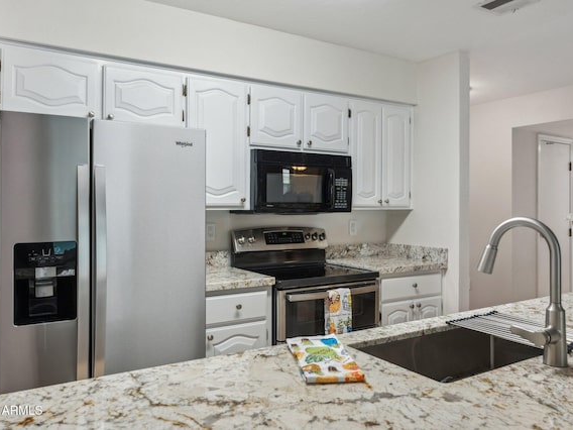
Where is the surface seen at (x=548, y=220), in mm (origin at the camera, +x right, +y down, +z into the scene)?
(2974, 63, 5274)

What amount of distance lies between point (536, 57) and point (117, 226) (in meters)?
3.26

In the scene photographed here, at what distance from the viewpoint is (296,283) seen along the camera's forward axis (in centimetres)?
270

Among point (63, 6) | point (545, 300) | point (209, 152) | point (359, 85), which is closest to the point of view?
point (545, 300)

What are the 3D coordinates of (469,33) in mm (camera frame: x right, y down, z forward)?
(1206, -1192, 3065)

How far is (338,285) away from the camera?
9.45 ft

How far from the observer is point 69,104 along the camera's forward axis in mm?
2398

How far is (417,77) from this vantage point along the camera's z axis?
12.2 ft

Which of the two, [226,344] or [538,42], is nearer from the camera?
[226,344]

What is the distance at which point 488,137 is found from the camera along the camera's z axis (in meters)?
5.07

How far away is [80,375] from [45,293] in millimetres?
383

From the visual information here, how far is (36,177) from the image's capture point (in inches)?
74.8

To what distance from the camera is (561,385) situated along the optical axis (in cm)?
105

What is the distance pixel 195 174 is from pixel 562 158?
191 inches

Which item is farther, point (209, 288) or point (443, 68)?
point (443, 68)

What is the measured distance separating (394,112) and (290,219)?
118cm

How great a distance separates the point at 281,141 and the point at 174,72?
0.80 metres

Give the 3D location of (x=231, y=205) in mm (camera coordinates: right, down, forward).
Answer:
(-339, -59, 2889)

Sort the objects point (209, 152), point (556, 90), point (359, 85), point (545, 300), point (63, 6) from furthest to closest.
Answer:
point (556, 90) → point (359, 85) → point (209, 152) → point (63, 6) → point (545, 300)

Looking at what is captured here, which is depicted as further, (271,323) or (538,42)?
(538,42)

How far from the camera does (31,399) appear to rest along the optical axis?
961 mm

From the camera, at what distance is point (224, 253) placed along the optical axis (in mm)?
3172

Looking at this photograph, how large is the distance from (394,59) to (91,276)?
8.98 feet
